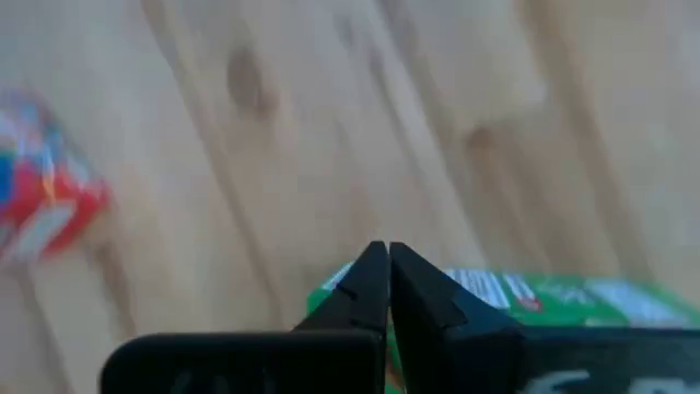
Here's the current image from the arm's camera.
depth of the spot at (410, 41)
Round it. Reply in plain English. The spot at (410, 41) lies at roughly 14 cm from the camera.
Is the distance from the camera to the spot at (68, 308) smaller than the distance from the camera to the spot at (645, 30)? no
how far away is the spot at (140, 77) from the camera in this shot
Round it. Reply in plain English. Relative to the camera, the spot at (140, 77) sits at a depth of 17 cm.
